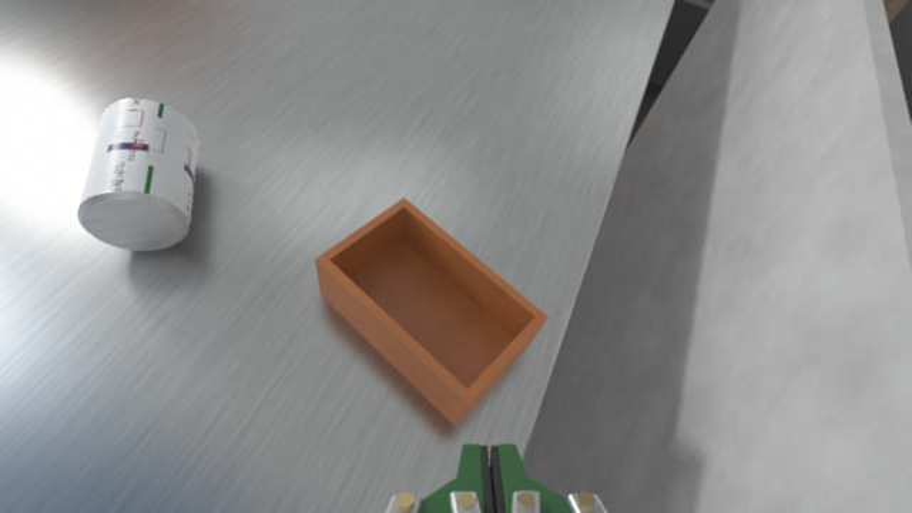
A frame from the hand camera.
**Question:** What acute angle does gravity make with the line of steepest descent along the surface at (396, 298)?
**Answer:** 90°

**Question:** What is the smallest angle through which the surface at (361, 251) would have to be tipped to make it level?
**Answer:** 90°

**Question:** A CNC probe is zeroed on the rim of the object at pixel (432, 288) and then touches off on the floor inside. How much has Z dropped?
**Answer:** 4.7cm

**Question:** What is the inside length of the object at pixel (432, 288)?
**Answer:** 14.1cm

